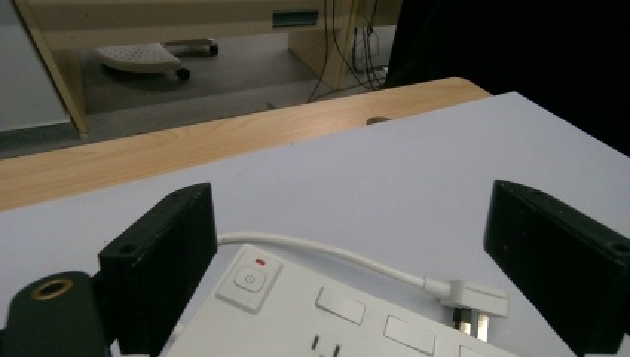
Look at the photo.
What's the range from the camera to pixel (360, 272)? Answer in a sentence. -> I'd estimate 246mm.
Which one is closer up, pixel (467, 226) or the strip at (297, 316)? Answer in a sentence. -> That would be the strip at (297, 316).
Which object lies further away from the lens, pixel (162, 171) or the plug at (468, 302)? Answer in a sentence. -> Pixel (162, 171) sits farther back.
